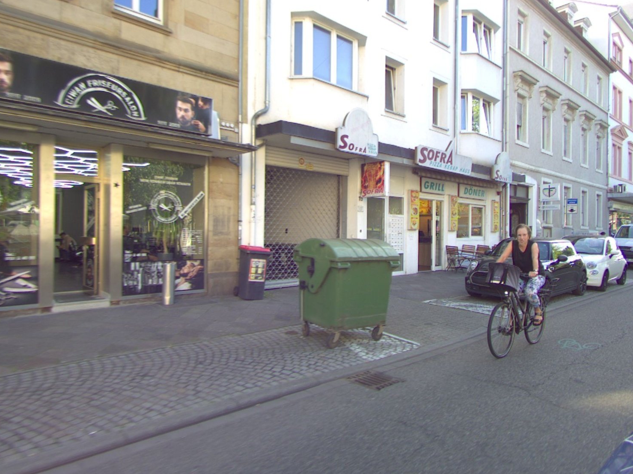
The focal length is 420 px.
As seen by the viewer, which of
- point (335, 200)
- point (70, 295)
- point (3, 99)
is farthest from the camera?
point (335, 200)

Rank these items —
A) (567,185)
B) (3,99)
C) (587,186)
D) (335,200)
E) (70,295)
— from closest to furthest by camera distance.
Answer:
1. (3,99)
2. (70,295)
3. (335,200)
4. (567,185)
5. (587,186)

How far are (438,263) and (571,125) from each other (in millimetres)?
14842

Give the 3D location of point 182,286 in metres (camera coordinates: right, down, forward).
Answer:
(-2.67, 0.94, 8.31)

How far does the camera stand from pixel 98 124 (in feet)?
20.6

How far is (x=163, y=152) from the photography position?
796cm

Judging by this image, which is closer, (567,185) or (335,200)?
(335,200)

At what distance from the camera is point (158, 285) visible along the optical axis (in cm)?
797

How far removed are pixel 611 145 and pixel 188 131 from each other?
3024 cm

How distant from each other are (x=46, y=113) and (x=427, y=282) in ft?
30.9

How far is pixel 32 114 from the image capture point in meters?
5.70

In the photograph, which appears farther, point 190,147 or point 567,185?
point 567,185

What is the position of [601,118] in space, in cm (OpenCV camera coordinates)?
(1723, -695, 2648)

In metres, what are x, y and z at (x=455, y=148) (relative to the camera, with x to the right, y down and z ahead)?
(4.79, -2.94, 14.92)

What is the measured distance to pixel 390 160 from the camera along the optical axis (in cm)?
1133

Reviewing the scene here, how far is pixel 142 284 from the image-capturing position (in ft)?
25.5

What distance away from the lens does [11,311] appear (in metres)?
6.37

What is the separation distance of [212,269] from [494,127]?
12851 mm

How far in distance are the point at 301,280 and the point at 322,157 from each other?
571 cm

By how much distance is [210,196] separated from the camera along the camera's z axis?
8.70 meters

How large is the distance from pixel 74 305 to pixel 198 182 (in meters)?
3.36

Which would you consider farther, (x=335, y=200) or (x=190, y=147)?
(x=335, y=200)

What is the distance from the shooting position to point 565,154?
895 inches
